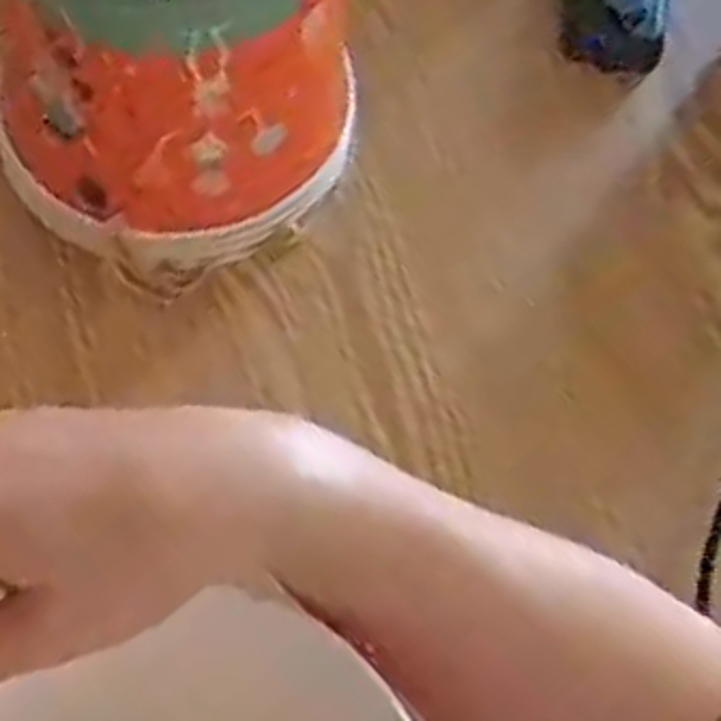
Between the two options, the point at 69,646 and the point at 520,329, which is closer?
the point at 69,646

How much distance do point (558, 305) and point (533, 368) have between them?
3.7 centimetres

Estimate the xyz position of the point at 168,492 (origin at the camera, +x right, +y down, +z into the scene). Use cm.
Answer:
(-4.9, 3.4, 33.7)

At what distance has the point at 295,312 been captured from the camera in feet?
1.90

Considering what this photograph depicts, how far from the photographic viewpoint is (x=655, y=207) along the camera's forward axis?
631mm

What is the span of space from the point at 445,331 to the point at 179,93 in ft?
0.56

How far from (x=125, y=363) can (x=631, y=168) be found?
26.0 cm

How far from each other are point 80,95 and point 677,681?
29.6 cm

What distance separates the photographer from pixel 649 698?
1.376 feet

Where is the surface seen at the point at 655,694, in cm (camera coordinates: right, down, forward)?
(9.1, 10.3, 42.0)

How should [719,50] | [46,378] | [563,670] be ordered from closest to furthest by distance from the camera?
[563,670], [46,378], [719,50]

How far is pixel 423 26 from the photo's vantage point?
0.65m

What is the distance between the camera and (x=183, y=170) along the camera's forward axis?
532mm

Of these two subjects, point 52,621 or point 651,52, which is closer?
point 52,621

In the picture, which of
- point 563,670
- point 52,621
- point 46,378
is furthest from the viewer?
point 46,378

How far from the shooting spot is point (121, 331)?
1.868 ft

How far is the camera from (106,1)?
0.46 meters

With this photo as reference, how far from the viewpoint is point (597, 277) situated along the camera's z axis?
0.62m

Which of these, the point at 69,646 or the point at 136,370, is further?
the point at 136,370

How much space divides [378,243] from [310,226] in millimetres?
33

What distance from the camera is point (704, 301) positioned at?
609 millimetres

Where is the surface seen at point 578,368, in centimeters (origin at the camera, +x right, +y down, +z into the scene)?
(9.6, 0.3, 58.8)

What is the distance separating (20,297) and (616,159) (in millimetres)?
288
